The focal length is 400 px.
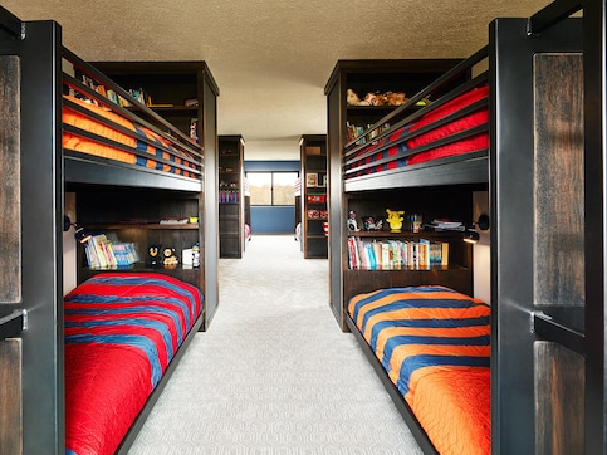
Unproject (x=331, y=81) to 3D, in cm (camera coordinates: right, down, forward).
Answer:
(24, -135, 369)

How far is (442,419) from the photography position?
1.48 metres

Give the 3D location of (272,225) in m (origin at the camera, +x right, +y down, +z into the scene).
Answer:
(-1.00, -0.07, 12.27)

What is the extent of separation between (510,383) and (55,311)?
121cm

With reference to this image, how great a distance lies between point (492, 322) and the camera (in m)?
1.15

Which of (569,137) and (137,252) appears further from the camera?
(137,252)

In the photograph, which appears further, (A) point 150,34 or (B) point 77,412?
(A) point 150,34

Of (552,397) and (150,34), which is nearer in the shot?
(552,397)

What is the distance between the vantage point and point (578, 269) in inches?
44.0

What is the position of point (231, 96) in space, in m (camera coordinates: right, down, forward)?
(-0.80, -1.44, 4.30)

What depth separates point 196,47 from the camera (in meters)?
2.85

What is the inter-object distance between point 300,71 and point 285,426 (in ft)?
9.25

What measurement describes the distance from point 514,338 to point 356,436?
1001 mm

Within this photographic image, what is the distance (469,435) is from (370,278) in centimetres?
203

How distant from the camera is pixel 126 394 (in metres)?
1.52

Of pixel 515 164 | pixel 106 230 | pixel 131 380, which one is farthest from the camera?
pixel 106 230

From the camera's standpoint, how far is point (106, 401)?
139 cm

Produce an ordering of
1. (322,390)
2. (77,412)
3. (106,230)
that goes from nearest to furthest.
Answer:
(77,412)
(322,390)
(106,230)

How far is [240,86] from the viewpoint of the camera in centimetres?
393

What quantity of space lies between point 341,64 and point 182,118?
1.59 m

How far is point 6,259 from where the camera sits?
1000mm

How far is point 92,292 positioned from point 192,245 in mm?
1016

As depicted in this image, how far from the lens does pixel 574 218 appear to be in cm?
111
